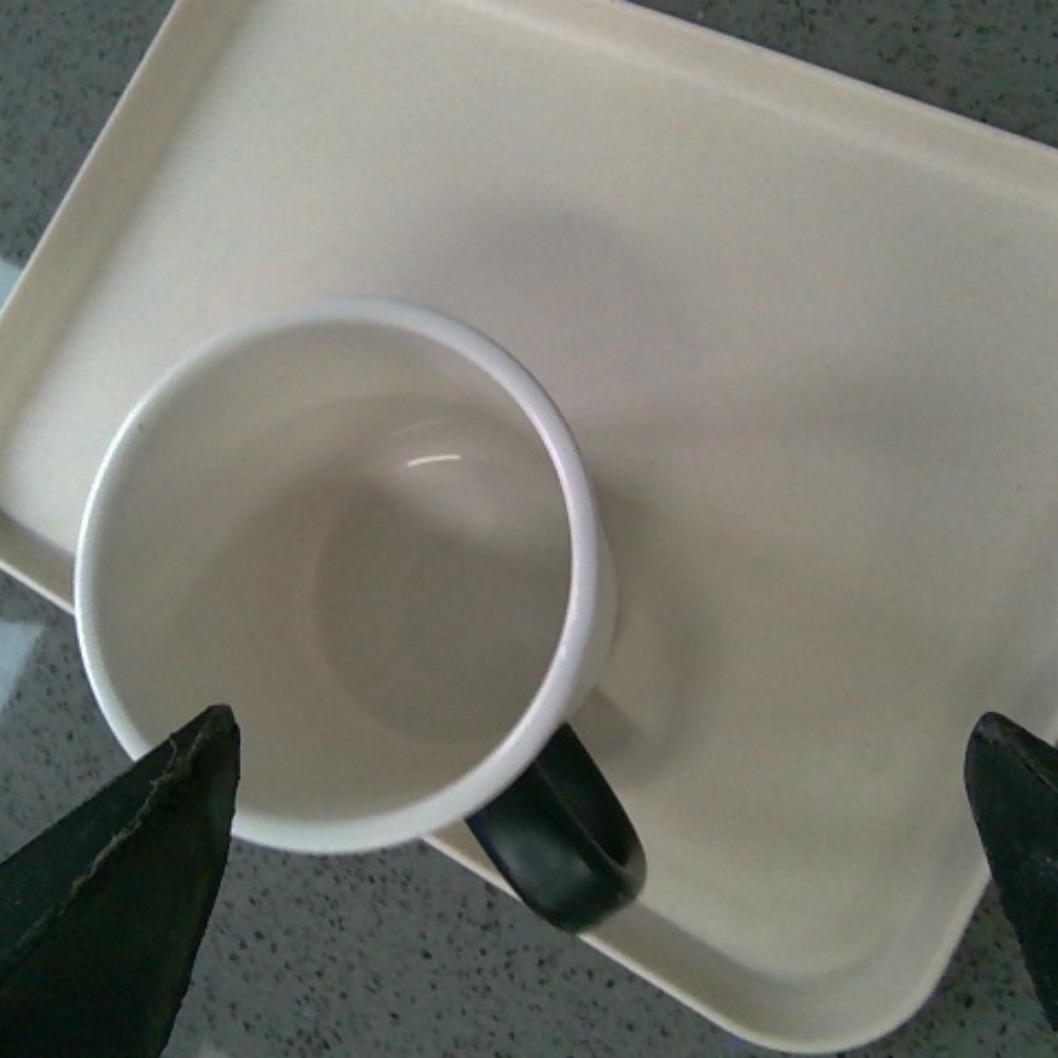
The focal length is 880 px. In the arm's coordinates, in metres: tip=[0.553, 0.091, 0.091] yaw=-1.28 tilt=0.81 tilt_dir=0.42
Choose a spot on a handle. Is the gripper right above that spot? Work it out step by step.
Handle: at (558, 836)
Going straight down, the gripper lands at: (628, 764)
Offset right in the image ~ -0.010 m
Offset up in the image ~ -0.014 m
Image right, in the arm's axes = (cos(yaw), sin(yaw)) = (cos(-1.28), sin(-1.28)) = (0.287, -0.958)
Image up, in the arm's axes = (-sin(yaw), cos(yaw)) = (0.958, 0.287)
Move = offset right * image right + offset up * image up = -0.010 * (0.287, -0.958) + (-0.014) * (0.958, 0.287) = (-0.016, 0.006) m
Goal = tip + move = (0.553, 0.091) + (-0.016, 0.006) = (0.537, 0.097) m
Length of the move = sqrt((-0.016)**2 + 0.006**2) = 0.017 m
Lined up (within 0.02 m)? 0.017 < 0.02, so yes
